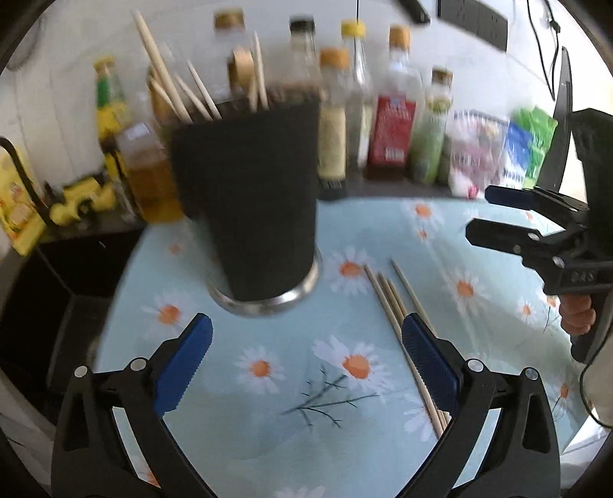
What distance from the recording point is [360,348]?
0.579 ft

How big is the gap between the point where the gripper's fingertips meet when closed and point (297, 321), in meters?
0.070

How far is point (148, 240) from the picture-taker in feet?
0.861

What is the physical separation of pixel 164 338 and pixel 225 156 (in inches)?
6.59

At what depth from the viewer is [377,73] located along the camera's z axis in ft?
0.824

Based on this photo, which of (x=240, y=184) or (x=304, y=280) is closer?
(x=240, y=184)

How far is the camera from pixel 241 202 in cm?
13.3

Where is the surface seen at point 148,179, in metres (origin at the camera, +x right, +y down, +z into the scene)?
(-0.195, -0.086, 0.236)

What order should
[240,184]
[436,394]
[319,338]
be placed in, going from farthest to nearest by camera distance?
[319,338]
[240,184]
[436,394]

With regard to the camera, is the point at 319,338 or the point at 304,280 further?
the point at 304,280

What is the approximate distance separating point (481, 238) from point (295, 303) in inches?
6.28

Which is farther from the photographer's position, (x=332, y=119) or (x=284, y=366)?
(x=332, y=119)

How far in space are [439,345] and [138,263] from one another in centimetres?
30.1

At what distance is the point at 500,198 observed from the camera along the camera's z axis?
16.8 centimetres

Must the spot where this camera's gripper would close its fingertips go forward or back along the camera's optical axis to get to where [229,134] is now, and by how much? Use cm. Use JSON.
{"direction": "back", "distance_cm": 2.8}

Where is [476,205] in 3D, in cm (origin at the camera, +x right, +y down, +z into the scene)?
(29.7, -7.7, 32.8)

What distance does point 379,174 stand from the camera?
1.157ft

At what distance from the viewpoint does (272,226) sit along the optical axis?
155 millimetres

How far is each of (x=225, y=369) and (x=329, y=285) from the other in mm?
121

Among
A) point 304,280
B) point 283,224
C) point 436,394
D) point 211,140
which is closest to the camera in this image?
point 436,394

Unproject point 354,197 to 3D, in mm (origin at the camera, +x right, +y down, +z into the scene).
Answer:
(69, -75, 327)

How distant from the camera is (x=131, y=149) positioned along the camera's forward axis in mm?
207

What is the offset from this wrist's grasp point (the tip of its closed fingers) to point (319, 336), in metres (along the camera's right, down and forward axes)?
(0.012, 0.037, 0.054)

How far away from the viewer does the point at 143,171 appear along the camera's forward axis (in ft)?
0.742

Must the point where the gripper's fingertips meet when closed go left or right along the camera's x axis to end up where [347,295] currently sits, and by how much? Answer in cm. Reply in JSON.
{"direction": "right", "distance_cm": 3.9}

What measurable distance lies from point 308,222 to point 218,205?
70mm

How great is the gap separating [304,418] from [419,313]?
5.38 inches
